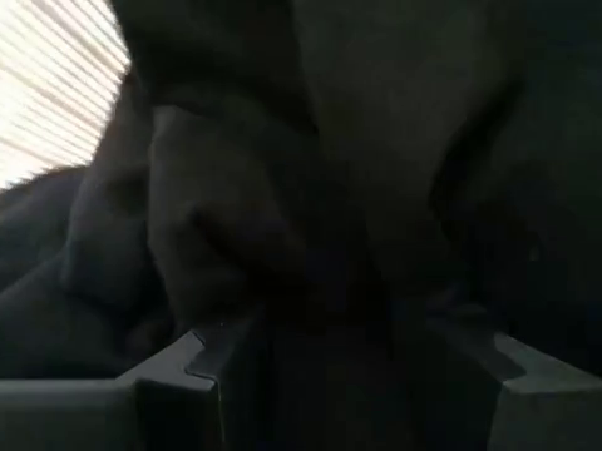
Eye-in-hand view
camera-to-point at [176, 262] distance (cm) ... 8.9
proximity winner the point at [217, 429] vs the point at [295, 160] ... point at [217, 429]
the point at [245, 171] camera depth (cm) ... 9.1
